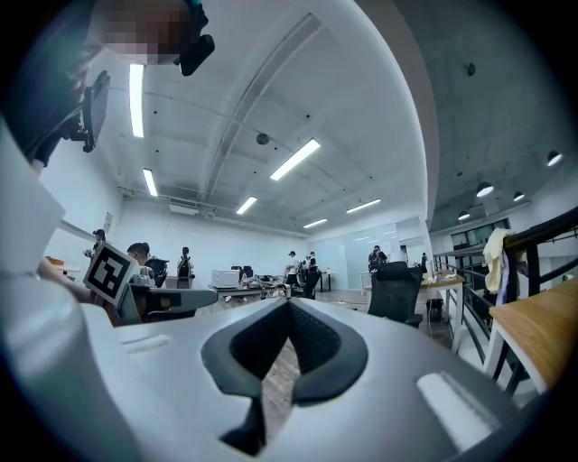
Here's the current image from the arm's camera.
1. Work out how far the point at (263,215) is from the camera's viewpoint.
5.76m
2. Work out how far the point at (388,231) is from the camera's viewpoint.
4.45m
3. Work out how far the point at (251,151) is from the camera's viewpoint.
2.91m
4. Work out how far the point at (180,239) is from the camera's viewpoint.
4.05m
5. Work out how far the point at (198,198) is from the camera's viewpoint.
4.19m
